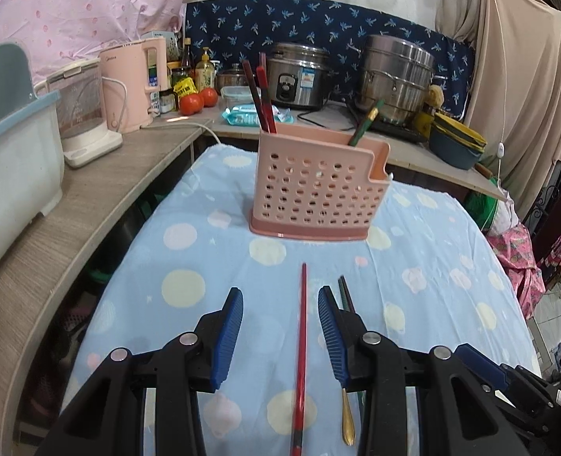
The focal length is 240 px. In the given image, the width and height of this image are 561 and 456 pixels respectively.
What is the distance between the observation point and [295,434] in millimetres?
156

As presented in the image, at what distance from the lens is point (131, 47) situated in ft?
1.21

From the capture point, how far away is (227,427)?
0.16m

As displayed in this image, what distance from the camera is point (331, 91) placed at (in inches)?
41.08

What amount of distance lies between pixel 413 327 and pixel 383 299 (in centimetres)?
5.6

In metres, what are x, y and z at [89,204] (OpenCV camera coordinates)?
(-0.288, -0.035, 0.280)

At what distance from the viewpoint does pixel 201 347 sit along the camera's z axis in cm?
7.3

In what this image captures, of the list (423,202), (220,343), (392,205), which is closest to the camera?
(220,343)

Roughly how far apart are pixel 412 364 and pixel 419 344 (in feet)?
0.76

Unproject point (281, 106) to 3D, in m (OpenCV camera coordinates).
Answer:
(0.003, -0.453, 0.826)

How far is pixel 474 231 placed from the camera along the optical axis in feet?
1.46

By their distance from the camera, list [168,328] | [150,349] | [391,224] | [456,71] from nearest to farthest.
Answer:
1. [150,349]
2. [168,328]
3. [391,224]
4. [456,71]

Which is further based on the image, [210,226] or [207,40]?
[207,40]

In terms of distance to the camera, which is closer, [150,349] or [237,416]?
[237,416]

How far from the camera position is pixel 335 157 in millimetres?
267

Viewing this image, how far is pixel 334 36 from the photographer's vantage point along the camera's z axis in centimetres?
81.8

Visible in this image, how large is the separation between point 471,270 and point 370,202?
0.25 meters

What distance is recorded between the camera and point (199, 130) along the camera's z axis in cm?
53.1

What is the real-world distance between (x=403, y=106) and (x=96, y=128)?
90.8 centimetres

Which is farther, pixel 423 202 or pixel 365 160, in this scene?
pixel 423 202

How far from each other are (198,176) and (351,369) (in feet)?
1.40

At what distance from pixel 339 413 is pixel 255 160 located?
472mm

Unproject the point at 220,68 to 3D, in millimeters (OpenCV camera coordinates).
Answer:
(-301, -809, 1011)
